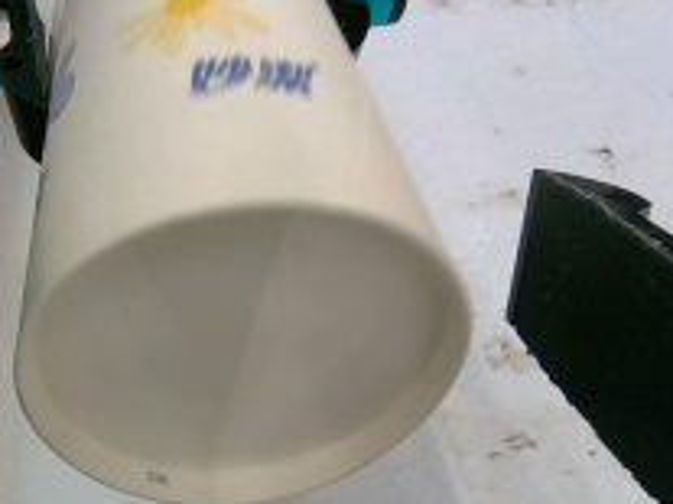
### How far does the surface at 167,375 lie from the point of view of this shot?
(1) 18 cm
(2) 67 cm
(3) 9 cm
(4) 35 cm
(3)

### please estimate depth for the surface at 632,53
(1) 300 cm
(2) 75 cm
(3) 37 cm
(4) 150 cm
(3)

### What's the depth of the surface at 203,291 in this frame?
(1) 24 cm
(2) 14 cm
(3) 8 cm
(3)

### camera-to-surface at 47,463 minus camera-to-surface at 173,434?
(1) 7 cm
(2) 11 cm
(2)

